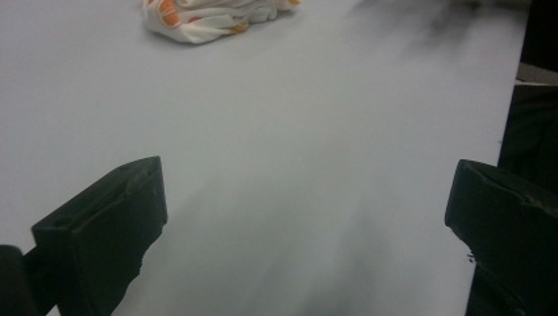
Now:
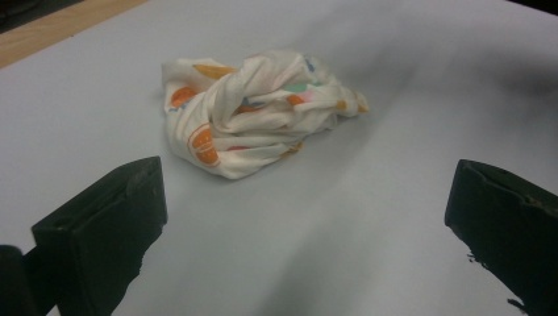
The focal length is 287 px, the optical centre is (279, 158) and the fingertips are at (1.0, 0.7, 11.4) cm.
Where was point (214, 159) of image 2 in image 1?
[176, 20]
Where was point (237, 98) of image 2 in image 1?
out of view
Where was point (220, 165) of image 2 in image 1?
[181, 27]
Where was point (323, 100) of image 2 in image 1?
out of view
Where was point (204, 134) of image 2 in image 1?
[168, 1]
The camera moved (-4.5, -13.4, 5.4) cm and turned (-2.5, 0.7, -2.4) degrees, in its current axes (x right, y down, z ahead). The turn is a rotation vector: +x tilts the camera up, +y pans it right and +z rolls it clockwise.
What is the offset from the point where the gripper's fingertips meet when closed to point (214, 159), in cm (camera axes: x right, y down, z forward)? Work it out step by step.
In image 1: (176, 20)
Lens distortion: small
Without the rotation = (176, 20) rotated by (2.5, -0.7, 2.4) degrees = (176, -1)
Parallax in y = -1 - 159 = -160 px
Pixels from centre = -1 - 158 = -159 px
Depth = (focal length · move down - pixels from centre · move ahead) / parallax = (287 · (-13.4) - (-159) · 5.4) / (-160) = (-3845.8 - (-858.6)) / (-160) = -2987.2 / (-160) = 18.7 cm
Right of the camera = (x - centre x) · depth / focal length = (214 - 279) · 18.7 / 287 = -4.2 cm
Down from the camera = (y - centre y) · depth / focal length = (159 - 158) · 18.7 / 287 = 0.1 cm
From the fingertips = (right, down, depth) - fingertips = (-4.2, 0.1, 18.7) - (1.0, 0.7, 11.4) = (-5.2, -0.6, 7.3) cm
Between the fingers? no
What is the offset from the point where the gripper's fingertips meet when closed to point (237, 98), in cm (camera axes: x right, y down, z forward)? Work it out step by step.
In image 1: out of view, so can't triangulate
Depth ≈ 17.8 cm
Right of the camera = (x - centre x) · depth / focal length = (237 - 279) · 17.8 / 287 = -2.6 cm
Down from the camera = (y - centre y) · depth / focal length = (98 - 158) · 17.8 / 287 = -3.7 cm
From the fingertips = (right, down, depth) - fingertips = (-2.6, -3.7, 17.8) - (1.0, 0.7, 11.4) = (-3.6, -4.4, 6.4) cm
Between the fingers? no
